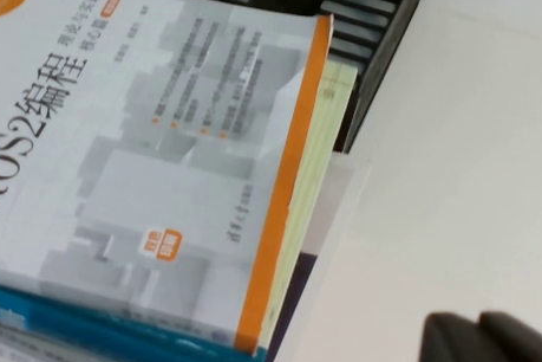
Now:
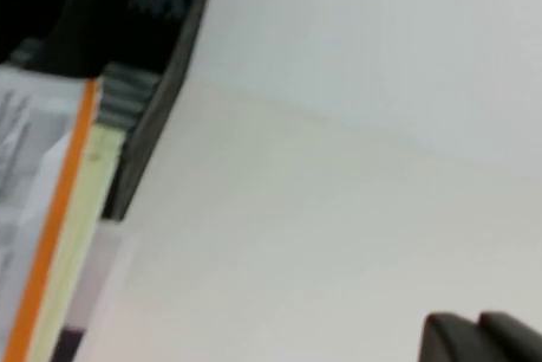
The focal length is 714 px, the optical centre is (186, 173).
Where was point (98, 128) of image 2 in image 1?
[331, 63]
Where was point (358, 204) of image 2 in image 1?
out of view
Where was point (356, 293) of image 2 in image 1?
out of view
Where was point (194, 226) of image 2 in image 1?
[423, 162]
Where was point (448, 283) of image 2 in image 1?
out of view
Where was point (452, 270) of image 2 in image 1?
out of view
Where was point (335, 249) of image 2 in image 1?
out of view
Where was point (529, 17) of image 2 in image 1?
out of view
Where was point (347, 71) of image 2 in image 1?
out of view
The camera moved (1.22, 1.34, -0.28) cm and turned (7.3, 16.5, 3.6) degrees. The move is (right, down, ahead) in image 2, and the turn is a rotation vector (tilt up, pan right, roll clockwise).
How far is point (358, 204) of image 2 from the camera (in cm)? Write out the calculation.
Match in image 1: out of view, so can't triangulate
Estimated depth ≈ 58.4 cm
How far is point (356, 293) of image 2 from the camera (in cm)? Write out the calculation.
Match in image 1: out of view, so can't triangulate
Estimated depth ≈ 51.0 cm
